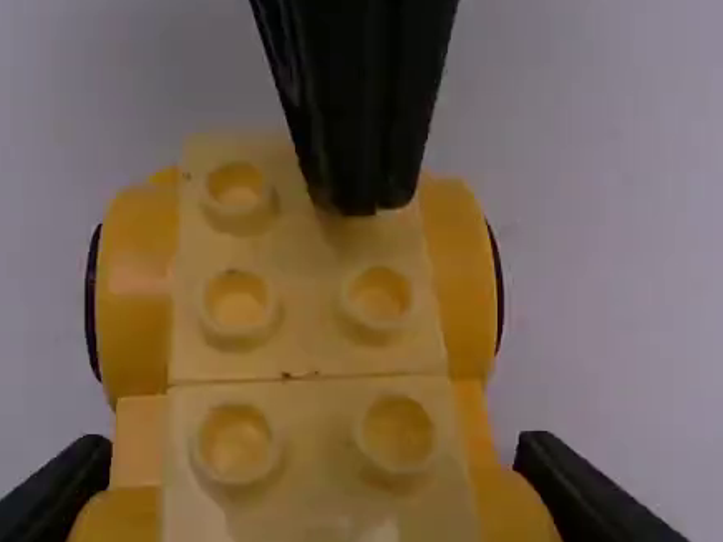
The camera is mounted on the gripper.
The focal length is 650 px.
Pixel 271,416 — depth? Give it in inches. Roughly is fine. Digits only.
3
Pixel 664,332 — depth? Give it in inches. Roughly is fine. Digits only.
5
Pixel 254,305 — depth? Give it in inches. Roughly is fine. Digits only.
3
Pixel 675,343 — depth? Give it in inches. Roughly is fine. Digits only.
5
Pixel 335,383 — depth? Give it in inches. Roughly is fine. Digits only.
3
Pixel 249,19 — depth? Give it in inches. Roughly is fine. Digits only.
6
